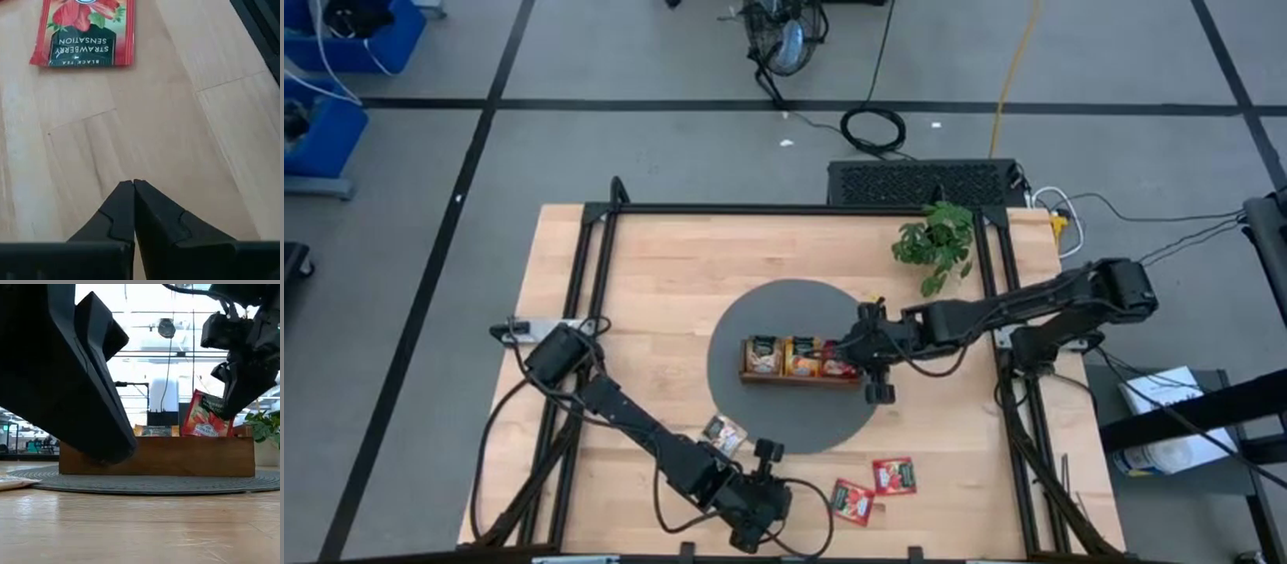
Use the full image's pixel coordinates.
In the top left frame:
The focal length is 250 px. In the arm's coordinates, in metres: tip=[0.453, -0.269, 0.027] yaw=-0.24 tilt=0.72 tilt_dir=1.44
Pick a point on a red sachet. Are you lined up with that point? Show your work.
Red sachet: at (82, 31)
Going straight down, the gripper lands at: (131, 196)
Offset right in the picture ~ -0.028 m
Offset up in the picture ~ 0.106 m
Picture right, in the arm's axes = (cos(yaw), sin(yaw)) = (cos(-0.24), sin(-0.24)) = (0.971, -0.238)
Picture up, in the arm's axes = (-sin(yaw), cos(yaw)) = (0.238, 0.971)
Move = offset right * picture right + offset up * picture up = -0.028 * (0.971, -0.238) + 0.106 * (0.238, 0.971) = (-0.002, 0.110) m
New position = tip + move = (0.453, -0.269) + (-0.002, 0.110) = (0.451, -0.159) m
Length of the move = sqrt((-0.002)**2 + 0.110**2) = 0.110 m
Lined up (within 0.02 m)? 0.110 >= 0.02, so no
